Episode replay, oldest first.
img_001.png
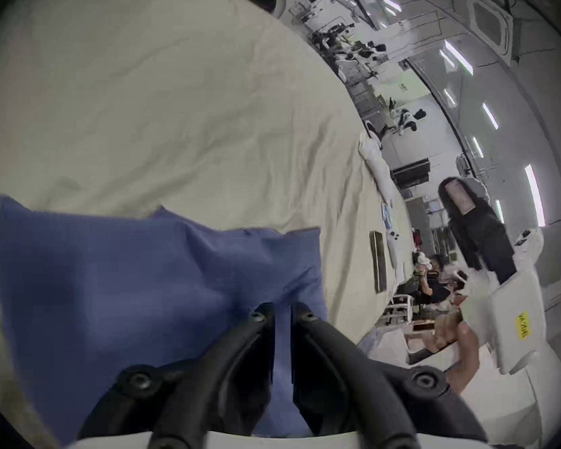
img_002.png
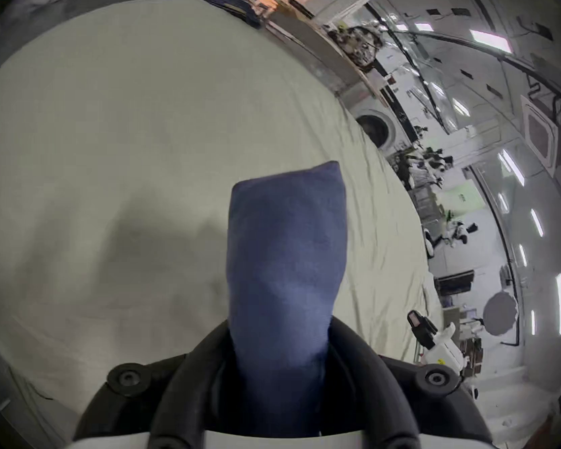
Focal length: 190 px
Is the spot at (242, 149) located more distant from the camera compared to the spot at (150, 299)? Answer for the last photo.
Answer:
Yes.
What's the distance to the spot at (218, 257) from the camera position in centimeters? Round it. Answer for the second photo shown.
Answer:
Approx. 20 cm.
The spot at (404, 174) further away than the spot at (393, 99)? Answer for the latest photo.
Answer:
Yes.
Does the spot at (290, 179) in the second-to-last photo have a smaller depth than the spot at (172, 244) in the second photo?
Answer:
No.
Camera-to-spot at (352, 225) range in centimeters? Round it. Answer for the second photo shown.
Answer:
Approx. 44 cm.
